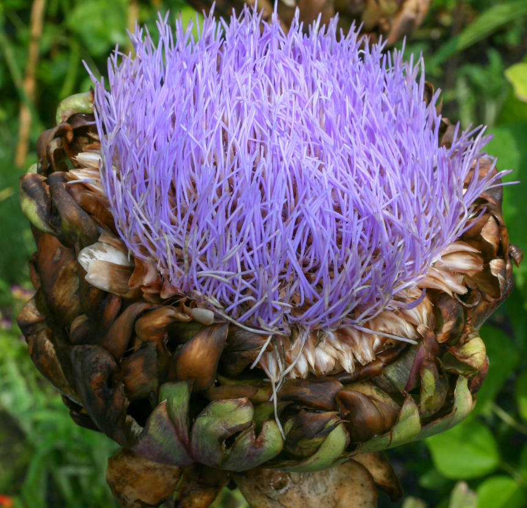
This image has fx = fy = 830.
Operator: What is the true 3D distance from pixel [447, 230] to the purple floret seen at [282, 170] in cm?
Robot: 4.3 cm.
Operator: Please tell me the depth of the purple floret as seen from the camera. (Unit: cm)
Robot: 18.3 cm.
Operator: How much distance separates the camera from pixel [447, 230] in cm?
Robot: 19.5 cm.
Operator: Work out how far pixel [53, 259] is from the camera's viewpoint. (Unit: cm)
Robot: 20.1 cm.
Operator: Pixel [53, 259] to pixel [412, 223], how far in cm?
Robot: 8.6 cm.
